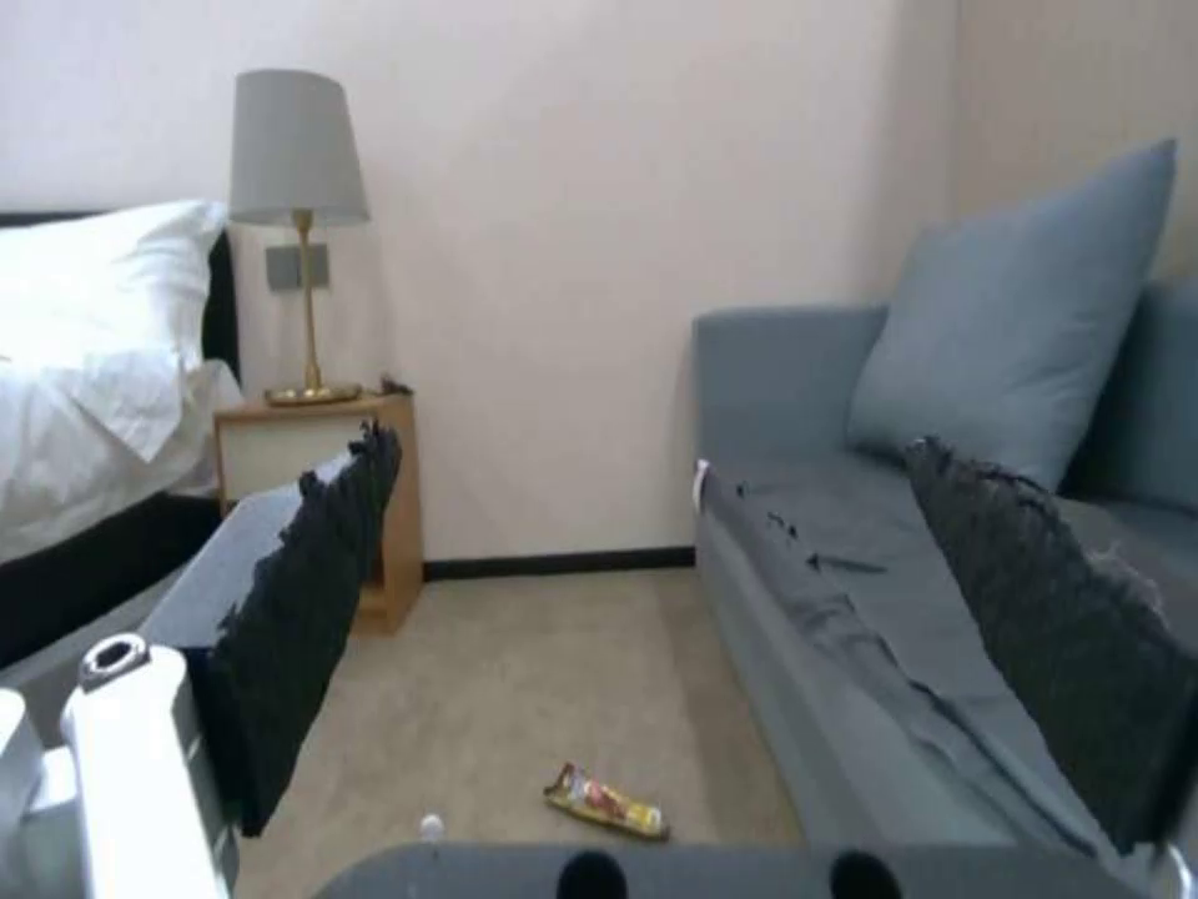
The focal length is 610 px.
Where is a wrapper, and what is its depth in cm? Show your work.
Location: (605, 803)
Edge pixels: (554, 780), (666, 838)
Size in pixels = √((666 - 554)² + (838 - 780)²) = 126 px
True size ≈ 20.1 cm
Depth = focal length · true size / size in pixels = 610 · 20.1 / 126 = 97.3 cm
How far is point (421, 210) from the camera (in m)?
1.735
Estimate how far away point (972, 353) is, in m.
1.156
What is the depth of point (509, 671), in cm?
134.5
